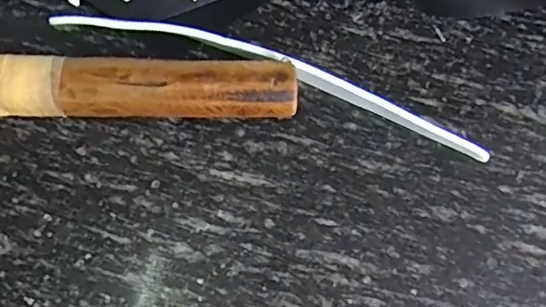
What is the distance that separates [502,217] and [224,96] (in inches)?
5.29

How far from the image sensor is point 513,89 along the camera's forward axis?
0.24 metres

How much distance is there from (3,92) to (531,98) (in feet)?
0.79

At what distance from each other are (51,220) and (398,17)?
0.624ft

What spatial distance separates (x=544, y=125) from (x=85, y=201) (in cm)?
21.4

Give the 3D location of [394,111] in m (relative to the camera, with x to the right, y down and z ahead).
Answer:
(0.057, -0.020, 0.231)

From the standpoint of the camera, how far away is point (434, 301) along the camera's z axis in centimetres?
20.9

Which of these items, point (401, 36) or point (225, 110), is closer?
point (225, 110)

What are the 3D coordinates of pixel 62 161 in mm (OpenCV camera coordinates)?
(-96, 4, 222)

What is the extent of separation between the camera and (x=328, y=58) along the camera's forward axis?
23.8 centimetres

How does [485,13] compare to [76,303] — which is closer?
[76,303]

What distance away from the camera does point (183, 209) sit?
0.22 meters

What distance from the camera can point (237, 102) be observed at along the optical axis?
21.1 cm

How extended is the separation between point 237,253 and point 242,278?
0.01 meters

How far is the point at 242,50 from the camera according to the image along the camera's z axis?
0.23 m

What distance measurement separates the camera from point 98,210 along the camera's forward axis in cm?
21.7

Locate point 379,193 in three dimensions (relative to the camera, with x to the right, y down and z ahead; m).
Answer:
(0.048, 0.018, 0.222)

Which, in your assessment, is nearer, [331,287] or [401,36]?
[331,287]

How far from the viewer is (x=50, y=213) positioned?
21.6 centimetres

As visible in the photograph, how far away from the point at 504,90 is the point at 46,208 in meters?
0.22

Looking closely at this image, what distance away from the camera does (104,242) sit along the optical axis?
0.21 meters
